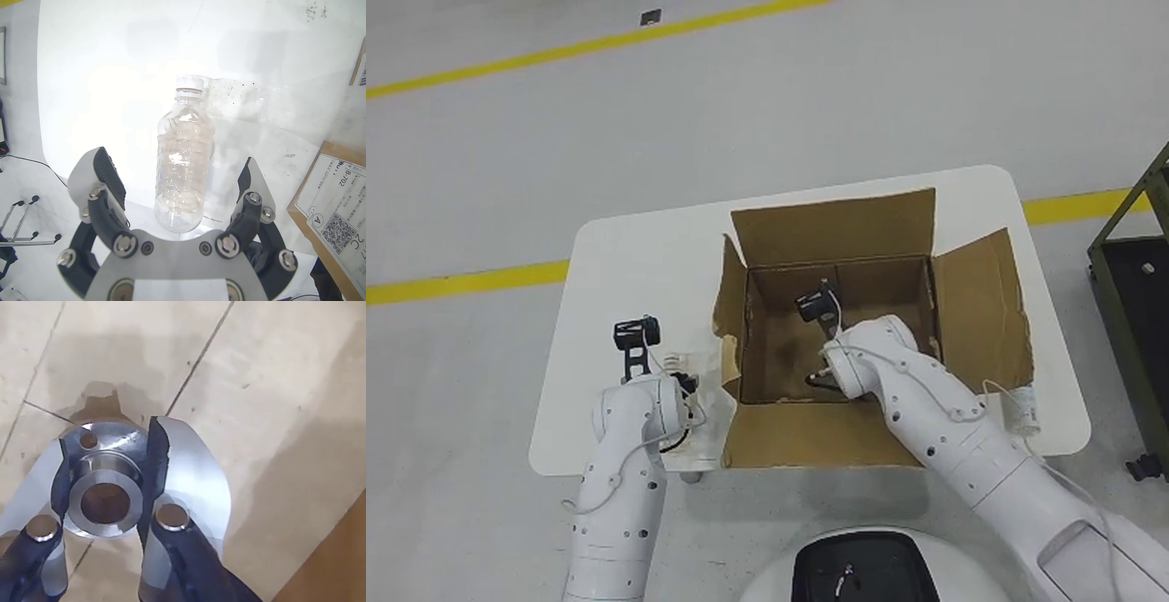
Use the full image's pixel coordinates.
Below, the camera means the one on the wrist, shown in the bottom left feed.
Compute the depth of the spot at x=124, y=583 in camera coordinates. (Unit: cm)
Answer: 18.0 cm
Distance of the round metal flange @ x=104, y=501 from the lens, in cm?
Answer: 11.4 cm
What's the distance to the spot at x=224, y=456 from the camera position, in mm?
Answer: 164 mm
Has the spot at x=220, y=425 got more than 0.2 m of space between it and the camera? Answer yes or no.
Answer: no
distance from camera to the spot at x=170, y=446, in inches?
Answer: 4.3 in
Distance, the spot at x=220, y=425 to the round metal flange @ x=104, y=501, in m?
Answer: 0.068 m
